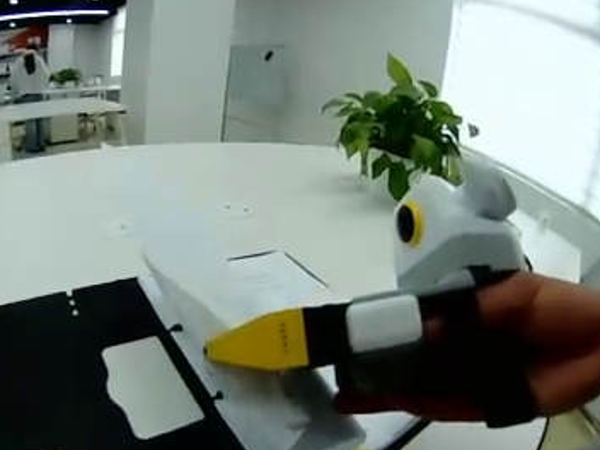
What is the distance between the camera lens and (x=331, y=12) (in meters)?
2.776

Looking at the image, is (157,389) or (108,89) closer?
(157,389)

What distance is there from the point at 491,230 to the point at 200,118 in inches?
122.44

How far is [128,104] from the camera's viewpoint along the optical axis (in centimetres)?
273.9

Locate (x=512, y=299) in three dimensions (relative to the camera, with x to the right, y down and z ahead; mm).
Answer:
(112, 30, 160)

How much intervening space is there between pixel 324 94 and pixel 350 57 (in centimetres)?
41.8

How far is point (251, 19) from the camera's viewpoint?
334.4 cm

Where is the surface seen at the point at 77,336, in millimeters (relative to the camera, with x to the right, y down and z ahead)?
(-209, 102, 281)

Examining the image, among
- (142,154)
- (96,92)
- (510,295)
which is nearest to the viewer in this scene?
(510,295)

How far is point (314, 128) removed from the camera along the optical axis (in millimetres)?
3120

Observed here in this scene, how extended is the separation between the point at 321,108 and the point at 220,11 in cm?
119.7

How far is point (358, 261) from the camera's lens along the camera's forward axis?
0.574 metres

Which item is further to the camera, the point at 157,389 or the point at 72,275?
the point at 72,275

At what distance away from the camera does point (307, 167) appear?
3.692 ft

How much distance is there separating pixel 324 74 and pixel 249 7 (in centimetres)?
129.5

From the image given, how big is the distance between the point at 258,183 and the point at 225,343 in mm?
709

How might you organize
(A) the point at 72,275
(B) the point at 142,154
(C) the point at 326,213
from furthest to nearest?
1. (B) the point at 142,154
2. (C) the point at 326,213
3. (A) the point at 72,275

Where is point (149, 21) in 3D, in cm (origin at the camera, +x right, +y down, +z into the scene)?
(-102.8, -166.3, 232.5)

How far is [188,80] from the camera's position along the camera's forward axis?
2742 millimetres

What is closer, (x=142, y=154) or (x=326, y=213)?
(x=326, y=213)

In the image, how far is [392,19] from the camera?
2.444 m

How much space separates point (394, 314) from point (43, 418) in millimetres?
259

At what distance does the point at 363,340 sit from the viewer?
146mm
